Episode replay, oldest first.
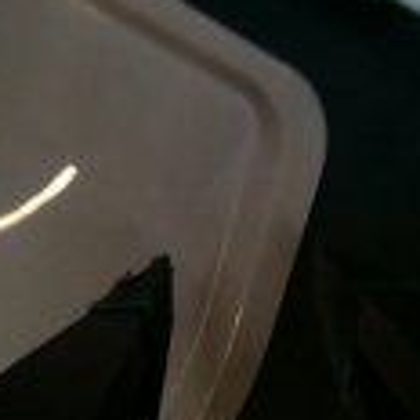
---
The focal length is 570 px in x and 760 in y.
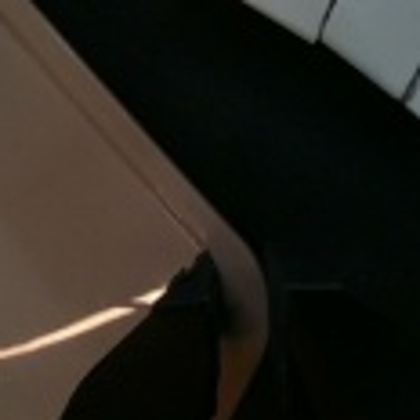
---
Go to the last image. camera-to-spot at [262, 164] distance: 172 millimeters
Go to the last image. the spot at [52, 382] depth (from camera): 188 millimeters
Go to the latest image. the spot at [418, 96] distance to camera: 134 millimeters
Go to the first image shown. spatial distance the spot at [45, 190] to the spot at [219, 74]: 61 millimeters
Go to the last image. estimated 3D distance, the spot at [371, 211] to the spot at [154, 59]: 74 millimeters
